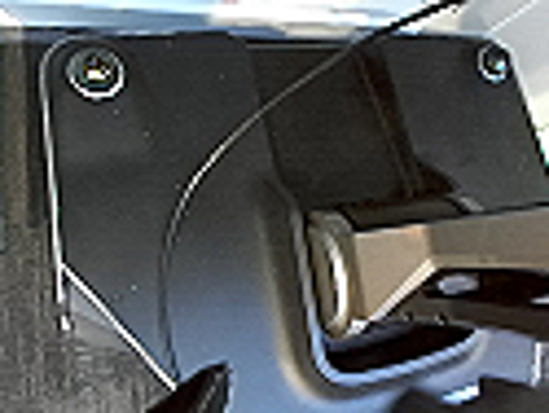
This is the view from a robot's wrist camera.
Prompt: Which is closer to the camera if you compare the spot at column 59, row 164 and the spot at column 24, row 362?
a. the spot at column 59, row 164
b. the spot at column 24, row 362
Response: a

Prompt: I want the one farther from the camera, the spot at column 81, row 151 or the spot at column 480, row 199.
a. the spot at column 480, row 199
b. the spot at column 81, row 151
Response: a

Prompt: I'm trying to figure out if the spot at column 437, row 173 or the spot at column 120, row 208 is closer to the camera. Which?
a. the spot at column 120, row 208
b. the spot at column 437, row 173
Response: a

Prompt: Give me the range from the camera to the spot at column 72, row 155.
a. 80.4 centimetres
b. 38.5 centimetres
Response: b

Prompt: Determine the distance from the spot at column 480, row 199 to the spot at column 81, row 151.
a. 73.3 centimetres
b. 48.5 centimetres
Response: b

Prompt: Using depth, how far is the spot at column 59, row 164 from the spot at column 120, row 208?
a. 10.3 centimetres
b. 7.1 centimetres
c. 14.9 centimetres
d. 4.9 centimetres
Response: b

